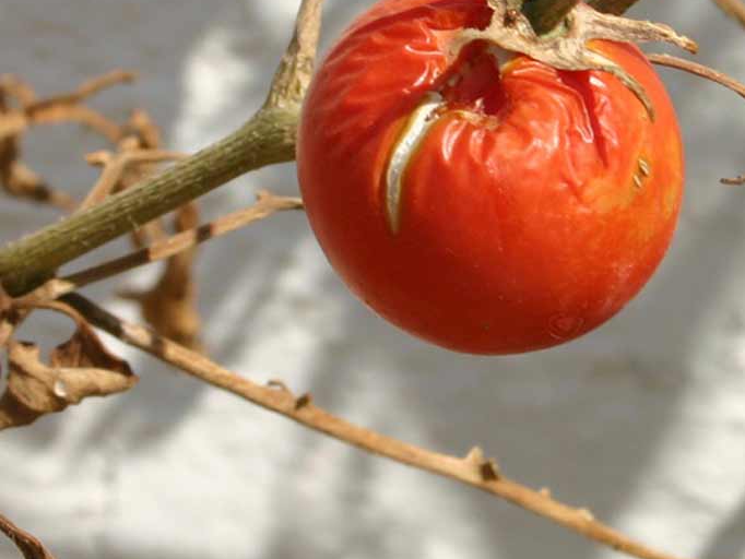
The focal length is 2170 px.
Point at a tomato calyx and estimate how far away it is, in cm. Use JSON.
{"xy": [557, 39], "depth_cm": 26.3}
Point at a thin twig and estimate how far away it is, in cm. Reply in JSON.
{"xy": [402, 451], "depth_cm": 33.9}
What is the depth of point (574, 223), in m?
0.26
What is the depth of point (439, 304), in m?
0.27
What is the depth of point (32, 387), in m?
0.32
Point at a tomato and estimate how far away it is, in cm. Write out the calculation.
Location: (484, 177)
Opposite edges: (310, 88), (658, 262)
Apparent size = sqrt((658 - 310)**2 + (262 - 88)**2) = 389 px
True size ~ 4.8 cm
Depth = focal length * true size / apparent size = 2170 * 4.8 / 389 = 26.8 cm
